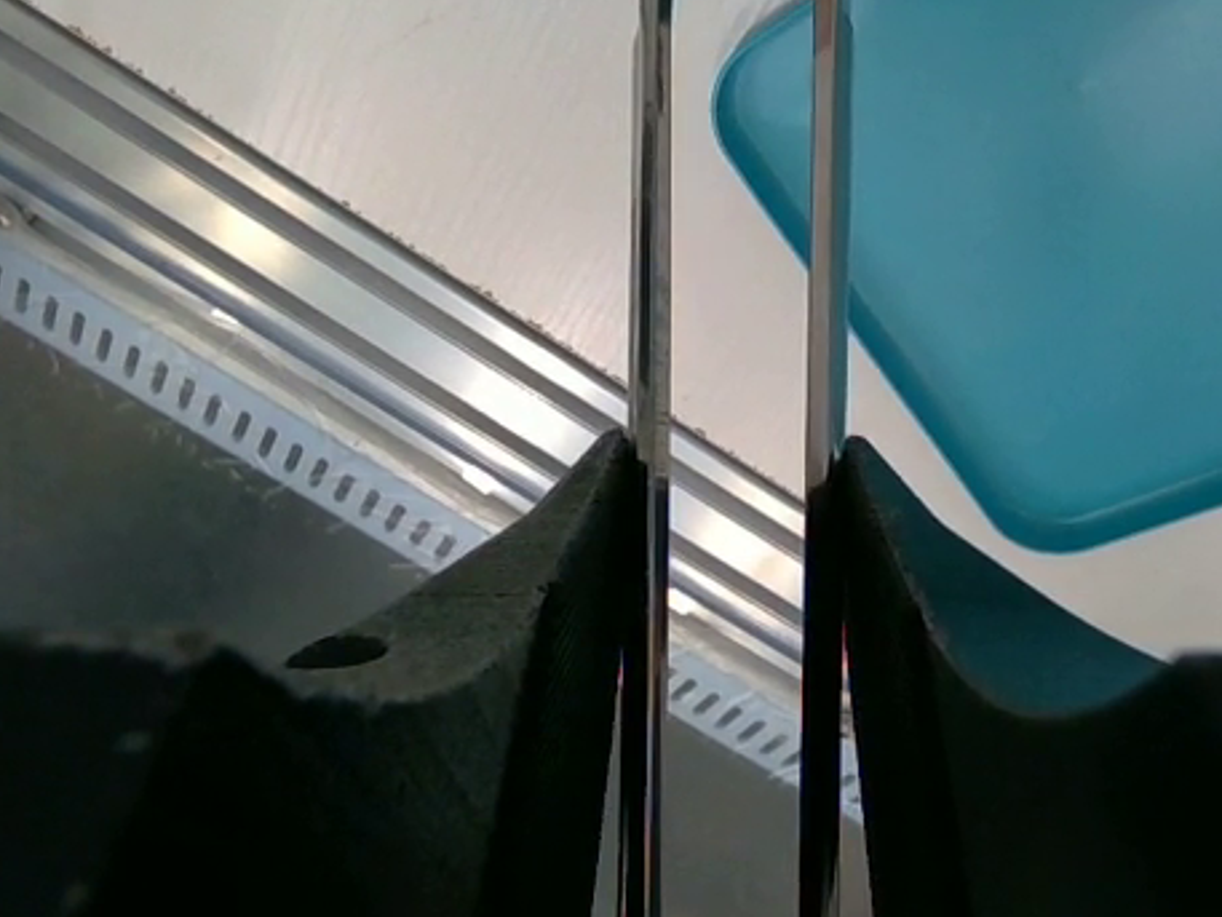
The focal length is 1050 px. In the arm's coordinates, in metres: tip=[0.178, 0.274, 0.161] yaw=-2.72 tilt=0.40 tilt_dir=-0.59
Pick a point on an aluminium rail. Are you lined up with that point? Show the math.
Aluminium rail: at (300, 249)
Where the gripper would land: (868, 111)
Gap right in the picture ≈ -0.180 m
Gap up in the picture ≈ -0.062 m
Picture right, in the arm's axes = (cos(yaw), sin(yaw)) = (cos(-2.72), sin(-2.72)) = (-0.912, -0.409)
Picture up, in the arm's axes = (-sin(yaw), cos(yaw)) = (0.409, -0.912)
Move = gap right × picture right + gap up × picture up = -0.180 × (-0.912, -0.409) + (-0.062) × (0.409, -0.912) = (0.139, 0.130) m
Target = tip + move = (0.178, 0.274) + (0.139, 0.130) = (0.317, 0.404) m
Length of the move = √(0.139² + 0.130²) = 0.190 m
Lined up (within 0.02 m)? 0.190 ≥ 0.02, so no
